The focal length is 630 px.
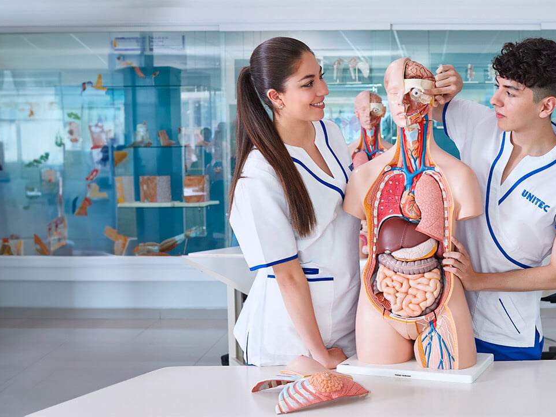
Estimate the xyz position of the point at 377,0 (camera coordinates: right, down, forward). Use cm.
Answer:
(86, -179, 545)

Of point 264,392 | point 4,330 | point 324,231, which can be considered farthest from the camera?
point 4,330

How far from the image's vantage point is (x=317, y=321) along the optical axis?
1807 mm

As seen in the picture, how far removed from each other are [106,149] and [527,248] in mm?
4789

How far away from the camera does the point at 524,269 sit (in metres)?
1.70

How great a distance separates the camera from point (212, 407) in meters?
1.40

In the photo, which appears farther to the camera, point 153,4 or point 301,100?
point 153,4

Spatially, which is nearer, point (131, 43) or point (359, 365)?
point (359, 365)

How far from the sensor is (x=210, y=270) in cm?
327

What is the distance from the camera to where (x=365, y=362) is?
1634 millimetres

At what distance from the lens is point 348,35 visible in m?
5.58

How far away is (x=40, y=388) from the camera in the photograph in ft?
12.4

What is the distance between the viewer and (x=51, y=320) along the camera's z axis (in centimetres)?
559

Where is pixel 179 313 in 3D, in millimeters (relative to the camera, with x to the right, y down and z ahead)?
(-889, 952, 5642)

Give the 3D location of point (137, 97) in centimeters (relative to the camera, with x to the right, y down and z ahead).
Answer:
(-132, -104, 582)

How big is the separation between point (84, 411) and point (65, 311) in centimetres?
460

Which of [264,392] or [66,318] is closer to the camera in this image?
[264,392]

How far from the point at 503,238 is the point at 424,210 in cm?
33

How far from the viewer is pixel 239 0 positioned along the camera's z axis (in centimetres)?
548

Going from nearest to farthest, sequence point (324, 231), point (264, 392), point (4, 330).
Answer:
1. point (264, 392)
2. point (324, 231)
3. point (4, 330)

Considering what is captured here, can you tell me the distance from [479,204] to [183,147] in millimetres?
4513

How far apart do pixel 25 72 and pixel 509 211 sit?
532cm

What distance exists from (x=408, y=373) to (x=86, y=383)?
2841 millimetres
